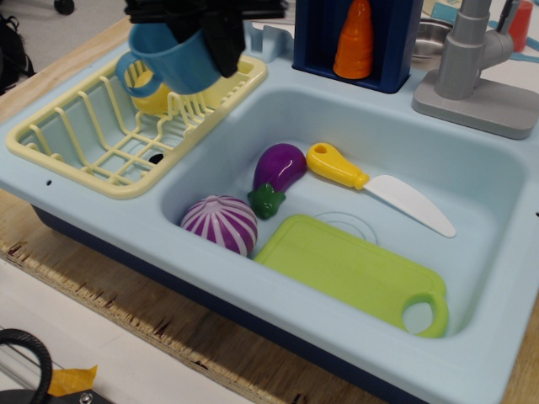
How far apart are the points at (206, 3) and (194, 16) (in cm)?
1.1
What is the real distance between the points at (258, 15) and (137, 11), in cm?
7.9
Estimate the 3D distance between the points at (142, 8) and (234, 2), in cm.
6.1
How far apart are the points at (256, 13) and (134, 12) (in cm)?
8.1
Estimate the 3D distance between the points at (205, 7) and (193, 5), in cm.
0.9
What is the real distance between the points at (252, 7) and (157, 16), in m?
0.064
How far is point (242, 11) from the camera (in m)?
0.293
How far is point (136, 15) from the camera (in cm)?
31.9
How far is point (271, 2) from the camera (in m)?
0.286
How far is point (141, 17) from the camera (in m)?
0.319
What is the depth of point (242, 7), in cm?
29.1
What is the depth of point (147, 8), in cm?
31.3
